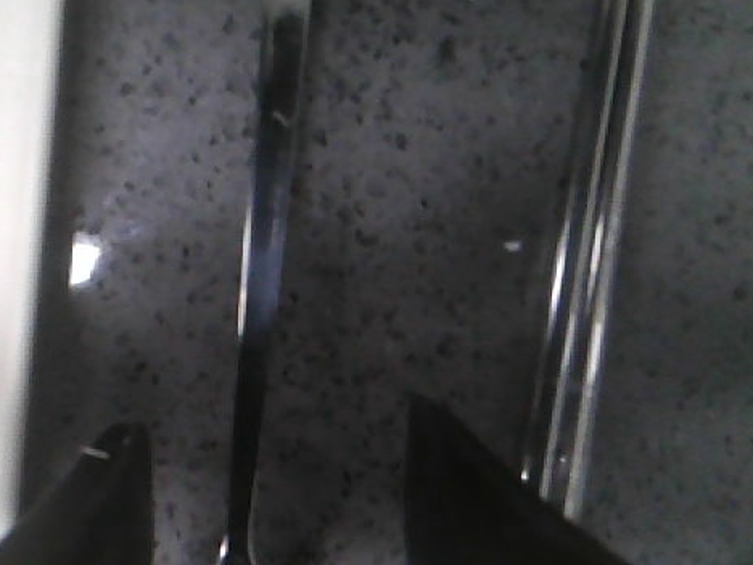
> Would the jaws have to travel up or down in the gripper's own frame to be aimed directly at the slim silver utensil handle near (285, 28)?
up
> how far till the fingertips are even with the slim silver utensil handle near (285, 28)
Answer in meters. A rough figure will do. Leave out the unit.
0.04
